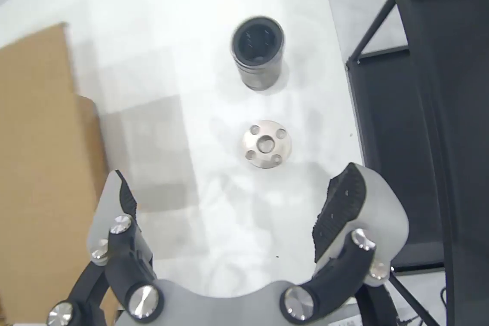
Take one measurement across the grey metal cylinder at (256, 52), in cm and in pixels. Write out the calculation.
Actual span ≈ 4.8 cm
Edge pixels: (231, 50), (282, 55)
Span in the image = √((282 − 231)² + (55 − 50)²) = 51 px
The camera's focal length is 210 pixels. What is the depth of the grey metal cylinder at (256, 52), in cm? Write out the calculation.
Depth = focal length × actual span ÷ span in the image = 210 × 4.8 ÷ 51 = 19.8 cm
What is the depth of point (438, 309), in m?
0.726
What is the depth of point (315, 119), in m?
0.245
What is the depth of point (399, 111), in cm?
74.7
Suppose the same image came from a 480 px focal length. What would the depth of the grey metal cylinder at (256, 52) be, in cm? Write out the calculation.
Depth = focal length × actual span ÷ span in the image = 480 × 4.8 ÷ 51 = 45.2 cm
